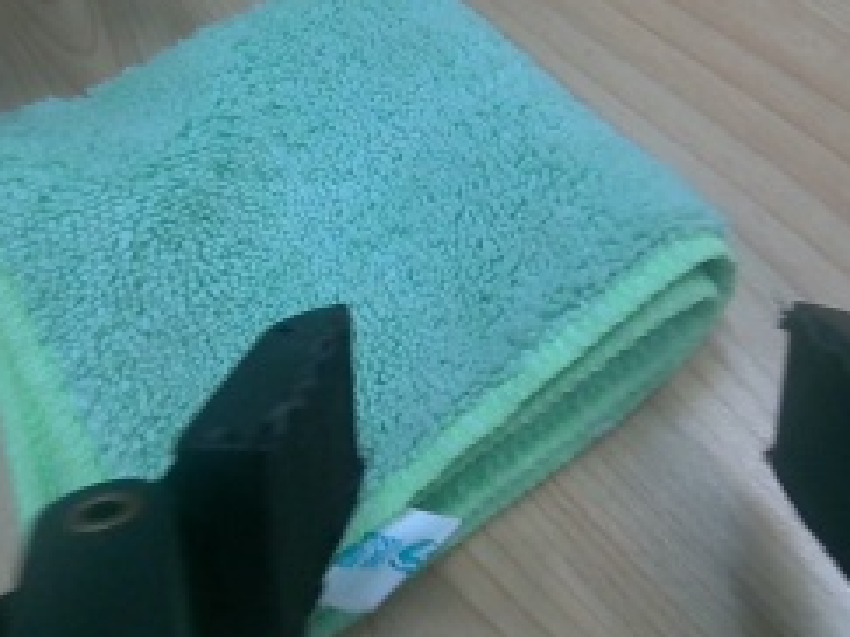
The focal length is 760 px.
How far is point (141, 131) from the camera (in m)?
0.164
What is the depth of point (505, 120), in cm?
15.2
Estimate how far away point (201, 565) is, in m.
0.071
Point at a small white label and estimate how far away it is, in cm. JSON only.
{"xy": [397, 554], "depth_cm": 9.8}
